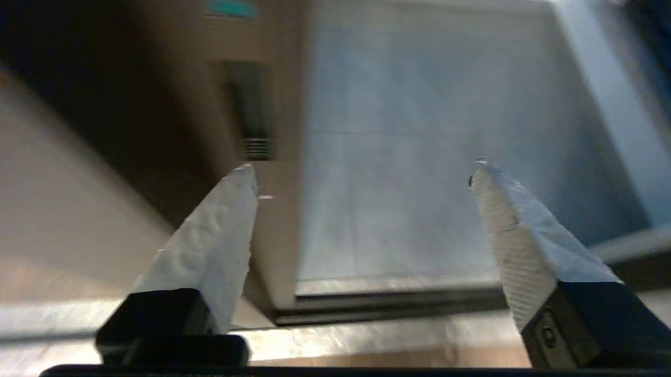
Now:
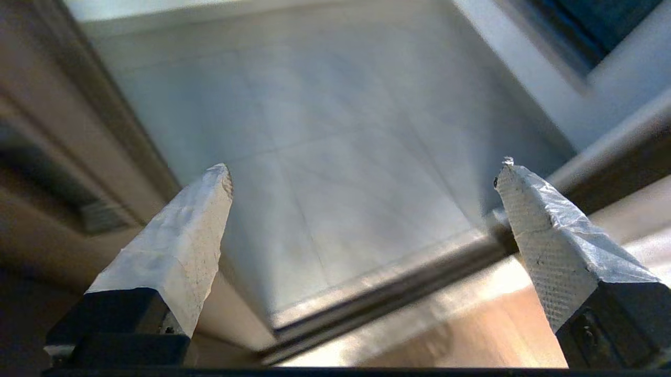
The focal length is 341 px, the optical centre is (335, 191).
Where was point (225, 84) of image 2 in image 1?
[316, 60]
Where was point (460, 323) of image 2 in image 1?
[469, 351]
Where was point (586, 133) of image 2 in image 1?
[667, 206]
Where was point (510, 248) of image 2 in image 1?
hidden
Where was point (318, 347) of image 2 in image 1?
[330, 325]
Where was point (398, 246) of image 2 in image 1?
[431, 260]
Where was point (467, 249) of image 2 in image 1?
[499, 284]
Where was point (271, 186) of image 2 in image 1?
[331, 167]
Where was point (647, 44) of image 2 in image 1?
out of view
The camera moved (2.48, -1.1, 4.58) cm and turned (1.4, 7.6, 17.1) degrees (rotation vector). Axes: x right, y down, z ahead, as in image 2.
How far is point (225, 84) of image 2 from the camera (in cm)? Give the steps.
Same point in image 1: (316, 60)
Lens distortion: small
With the camera's turn undone = (316, 60) rotated by (-1.4, -7.6, -17.1) degrees = (234, 85)
Shift in x = 234 - 225 = 9 px, too small to triangulate
Depth by eye: about 142.0 cm
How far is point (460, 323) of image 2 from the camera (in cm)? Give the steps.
Same point in image 1: (469, 351)
Lens distortion: small
With the camera's turn undone = (469, 351) rotated by (-1.4, -7.6, -17.1) degrees = (461, 315)
Shift in y = 315 - 323 = -8 px, too small to triangulate
Depth by eye: about 110.0 cm
